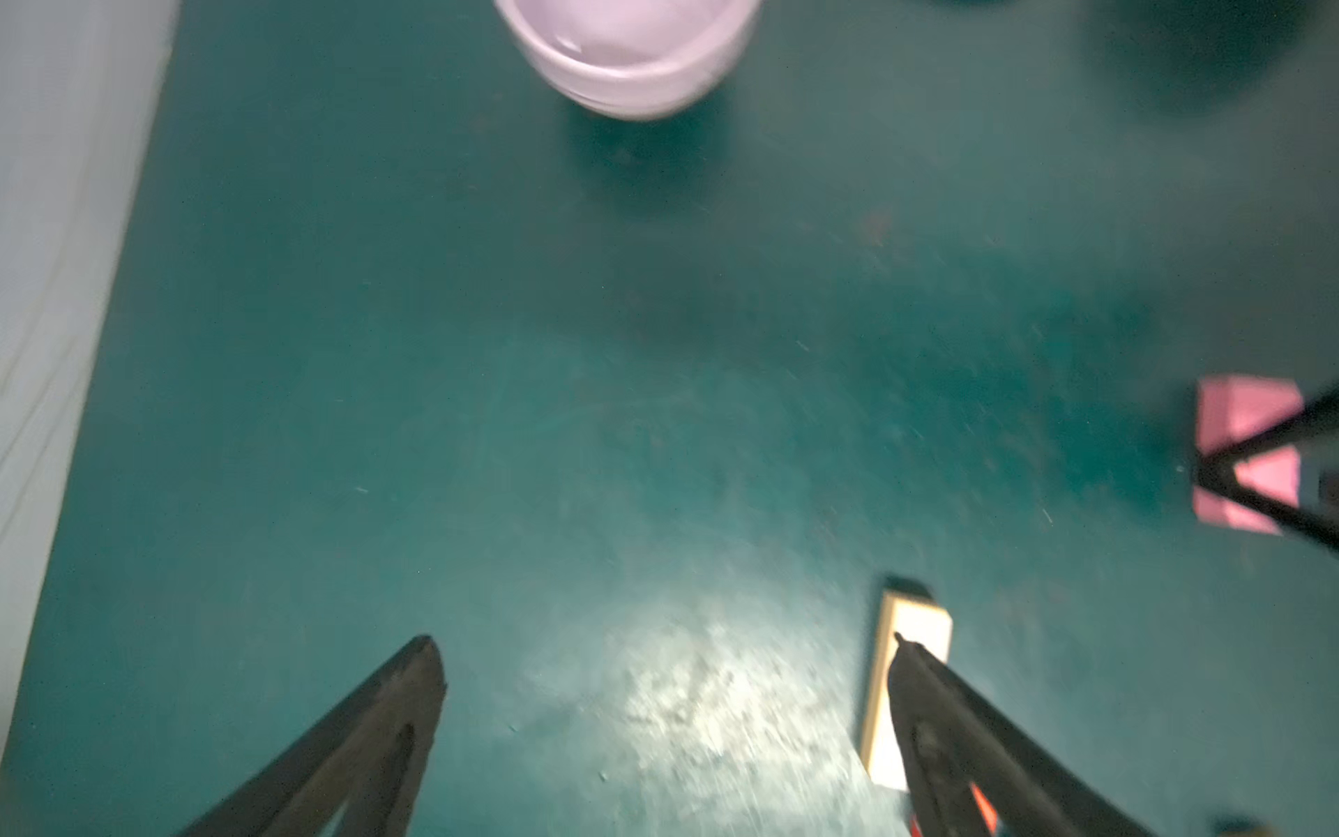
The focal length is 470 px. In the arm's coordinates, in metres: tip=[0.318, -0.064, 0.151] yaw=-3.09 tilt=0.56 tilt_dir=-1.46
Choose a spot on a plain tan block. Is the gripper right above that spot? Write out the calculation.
Plain tan block: pixel (913, 617)
Going straight down, the gripper lands at: (675, 543)
Error right in the picture ≈ 0.111 m
Error up in the picture ≈ -0.030 m
Picture right, in the arm's axes = (cos(yaw), sin(yaw)) = (cos(-3.09), sin(-3.09)) = (-0.999, -0.052)
Picture up, in the arm's axes = (-sin(yaw), cos(yaw)) = (0.052, -0.999)
Move = error right · picture right + error up · picture up = 0.111 · (-0.999, -0.052) + (-0.030) · (0.052, -0.999) = (-0.112, 0.024) m
New position = tip + move = (0.318, -0.064) + (-0.112, 0.024) = (0.206, -0.040) m
Distance to move = √((-0.112)² + 0.024²) = 0.115 m
Lined up (within 0.02 m)? 0.115 ≥ 0.02, so no
